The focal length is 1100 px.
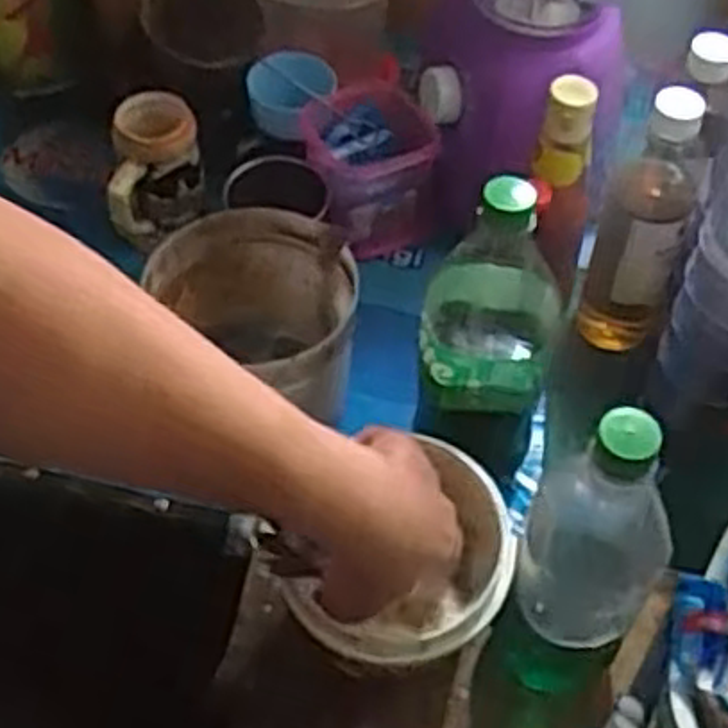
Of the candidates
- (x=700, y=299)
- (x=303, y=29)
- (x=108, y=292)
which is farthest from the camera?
(x=303, y=29)

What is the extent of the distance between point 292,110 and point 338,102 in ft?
0.140

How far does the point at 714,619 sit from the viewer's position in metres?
0.626

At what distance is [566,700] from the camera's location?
70.0 cm

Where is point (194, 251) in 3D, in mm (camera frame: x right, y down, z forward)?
(-127, -85, 831)

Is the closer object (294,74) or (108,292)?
(108,292)

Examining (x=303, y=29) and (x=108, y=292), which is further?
(x=303, y=29)

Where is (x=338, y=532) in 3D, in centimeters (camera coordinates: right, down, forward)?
(-1.1, 7.9, 52.1)

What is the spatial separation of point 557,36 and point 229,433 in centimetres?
48.9

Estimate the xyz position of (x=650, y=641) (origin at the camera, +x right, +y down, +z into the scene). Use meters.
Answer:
(0.191, 0.185, 0.731)

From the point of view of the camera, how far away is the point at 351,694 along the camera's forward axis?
0.725 m

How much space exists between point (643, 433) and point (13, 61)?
779mm

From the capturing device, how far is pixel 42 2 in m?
0.993

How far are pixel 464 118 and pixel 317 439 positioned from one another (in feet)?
1.498

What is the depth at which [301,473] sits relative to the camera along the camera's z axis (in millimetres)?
511

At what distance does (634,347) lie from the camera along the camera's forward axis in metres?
0.889

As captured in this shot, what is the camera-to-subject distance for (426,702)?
71.5cm

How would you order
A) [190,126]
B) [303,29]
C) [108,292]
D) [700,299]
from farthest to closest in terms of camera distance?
[303,29], [190,126], [700,299], [108,292]

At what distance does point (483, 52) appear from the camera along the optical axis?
0.893 meters

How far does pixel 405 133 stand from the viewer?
0.948 m

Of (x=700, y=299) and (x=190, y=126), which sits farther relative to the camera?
(x=190, y=126)

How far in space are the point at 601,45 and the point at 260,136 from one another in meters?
0.304

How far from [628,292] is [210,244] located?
12.73 inches
